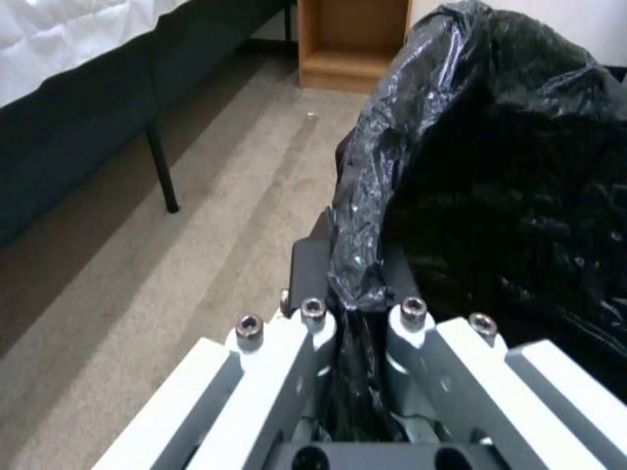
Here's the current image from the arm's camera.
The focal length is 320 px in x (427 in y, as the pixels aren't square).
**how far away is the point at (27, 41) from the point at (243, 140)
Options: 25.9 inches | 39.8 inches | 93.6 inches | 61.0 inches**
25.9 inches

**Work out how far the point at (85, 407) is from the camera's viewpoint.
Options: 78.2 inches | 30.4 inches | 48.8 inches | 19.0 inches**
19.0 inches

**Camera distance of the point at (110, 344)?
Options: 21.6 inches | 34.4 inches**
21.6 inches

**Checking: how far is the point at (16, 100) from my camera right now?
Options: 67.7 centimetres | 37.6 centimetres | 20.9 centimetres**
37.6 centimetres

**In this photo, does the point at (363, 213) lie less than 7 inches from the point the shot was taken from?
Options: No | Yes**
Yes

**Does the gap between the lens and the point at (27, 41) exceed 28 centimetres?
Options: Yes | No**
Yes

